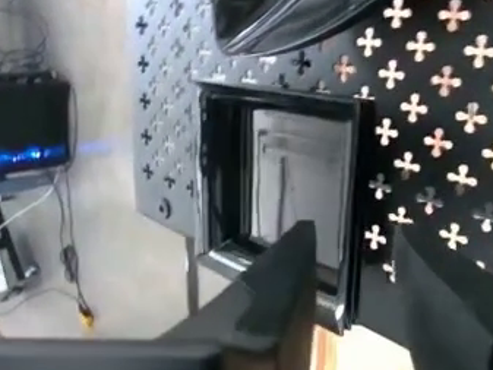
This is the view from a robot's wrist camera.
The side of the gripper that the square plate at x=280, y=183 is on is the left.
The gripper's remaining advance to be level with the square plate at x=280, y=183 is 5.2 cm.
